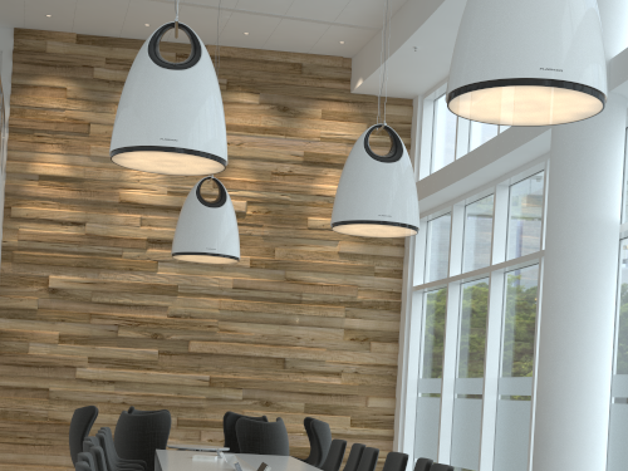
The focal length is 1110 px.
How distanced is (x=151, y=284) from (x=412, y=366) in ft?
13.7

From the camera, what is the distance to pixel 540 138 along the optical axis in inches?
478

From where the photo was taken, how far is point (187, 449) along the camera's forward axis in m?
13.9

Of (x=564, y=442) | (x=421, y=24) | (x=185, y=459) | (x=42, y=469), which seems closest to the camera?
(x=564, y=442)

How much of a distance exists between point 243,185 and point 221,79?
1.64 metres

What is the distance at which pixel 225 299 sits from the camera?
17074mm

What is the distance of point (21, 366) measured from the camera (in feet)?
54.4

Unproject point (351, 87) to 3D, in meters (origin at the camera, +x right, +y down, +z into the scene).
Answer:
(0.57, -2.26, 17.74)

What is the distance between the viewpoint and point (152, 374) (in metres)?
16.8

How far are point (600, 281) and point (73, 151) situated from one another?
9529 millimetres

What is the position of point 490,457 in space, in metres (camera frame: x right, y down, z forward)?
(2.22, 2.78, 13.80)

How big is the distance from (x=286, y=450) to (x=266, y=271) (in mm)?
4798

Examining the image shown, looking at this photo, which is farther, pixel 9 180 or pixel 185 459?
pixel 9 180

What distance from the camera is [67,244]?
55.4 feet

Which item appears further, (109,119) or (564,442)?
(109,119)

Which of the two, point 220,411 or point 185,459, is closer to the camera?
point 185,459

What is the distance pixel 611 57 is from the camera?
1036 centimetres

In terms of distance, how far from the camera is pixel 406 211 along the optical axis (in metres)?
10.8

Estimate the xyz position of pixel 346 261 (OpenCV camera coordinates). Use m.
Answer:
(0.49, 0.42, 17.39)

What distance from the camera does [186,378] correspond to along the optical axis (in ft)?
55.2

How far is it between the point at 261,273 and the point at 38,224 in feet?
11.3

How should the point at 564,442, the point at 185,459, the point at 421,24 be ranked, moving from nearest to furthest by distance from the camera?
the point at 564,442
the point at 185,459
the point at 421,24

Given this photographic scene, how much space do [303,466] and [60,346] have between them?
7.23 meters
